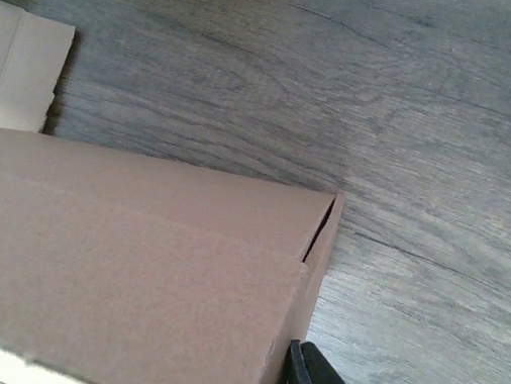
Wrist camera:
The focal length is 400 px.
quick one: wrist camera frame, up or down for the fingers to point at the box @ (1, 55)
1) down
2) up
2)
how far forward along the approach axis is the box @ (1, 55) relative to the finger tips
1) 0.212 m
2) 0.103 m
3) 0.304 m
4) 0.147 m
3)
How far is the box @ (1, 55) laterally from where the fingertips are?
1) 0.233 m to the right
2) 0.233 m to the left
2)
